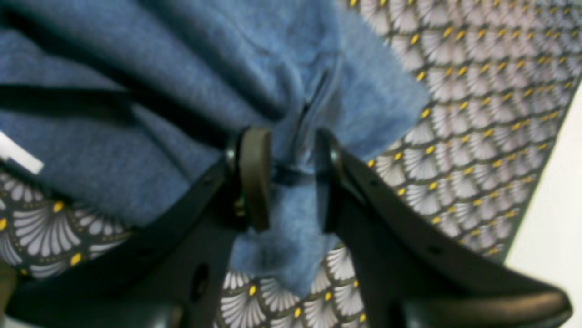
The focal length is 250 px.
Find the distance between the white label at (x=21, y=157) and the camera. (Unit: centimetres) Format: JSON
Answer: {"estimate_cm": 11.6}
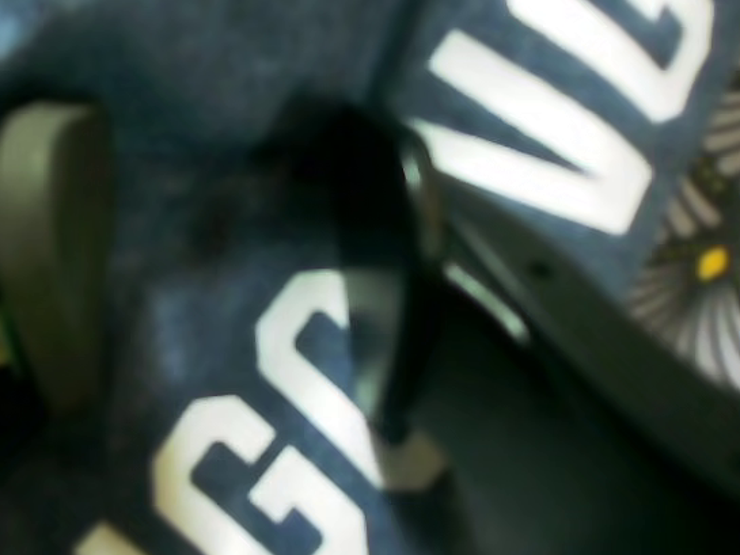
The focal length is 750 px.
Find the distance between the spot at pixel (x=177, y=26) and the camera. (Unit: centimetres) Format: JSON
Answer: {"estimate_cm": 9.8}
